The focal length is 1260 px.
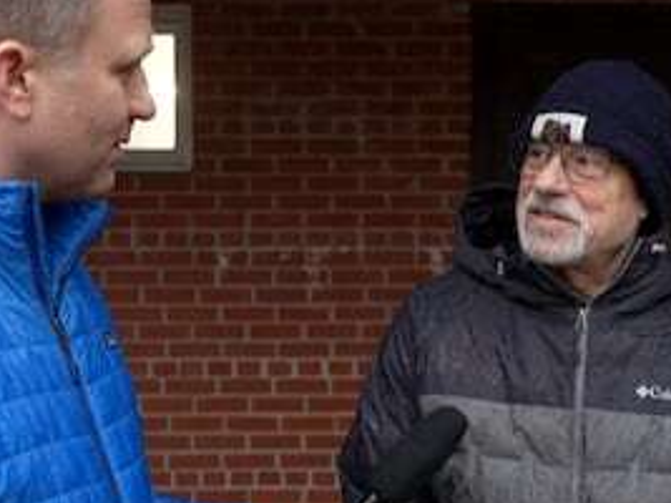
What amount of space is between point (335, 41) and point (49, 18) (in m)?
3.84

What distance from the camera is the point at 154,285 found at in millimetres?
5119

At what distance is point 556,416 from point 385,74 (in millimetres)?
3416

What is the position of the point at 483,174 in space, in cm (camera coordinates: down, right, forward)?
(-31, 60, 516)

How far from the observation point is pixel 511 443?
72.1 inches

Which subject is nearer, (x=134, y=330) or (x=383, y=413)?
(x=383, y=413)

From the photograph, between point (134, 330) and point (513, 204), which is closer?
point (513, 204)

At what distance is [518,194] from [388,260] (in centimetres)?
316

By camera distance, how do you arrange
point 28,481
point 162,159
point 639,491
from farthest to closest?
point 162,159
point 639,491
point 28,481

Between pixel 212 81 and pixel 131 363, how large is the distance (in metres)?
1.20

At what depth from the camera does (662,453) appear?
1790mm

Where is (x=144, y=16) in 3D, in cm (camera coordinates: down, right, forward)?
(-26, -21, 140)

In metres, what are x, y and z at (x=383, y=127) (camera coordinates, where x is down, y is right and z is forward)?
(-0.50, 0.19, 5.12)

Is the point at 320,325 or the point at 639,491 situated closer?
the point at 639,491

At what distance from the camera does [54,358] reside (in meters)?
1.40

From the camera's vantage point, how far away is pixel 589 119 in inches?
74.4

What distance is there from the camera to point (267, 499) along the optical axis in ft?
17.1

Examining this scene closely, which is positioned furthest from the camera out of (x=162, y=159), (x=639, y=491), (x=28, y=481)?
(x=162, y=159)

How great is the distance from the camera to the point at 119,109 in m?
1.40

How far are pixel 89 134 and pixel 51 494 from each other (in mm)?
392

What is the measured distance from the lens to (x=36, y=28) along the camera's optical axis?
4.29ft

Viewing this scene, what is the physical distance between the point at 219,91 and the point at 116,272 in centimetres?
84

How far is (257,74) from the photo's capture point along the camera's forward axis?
508 centimetres
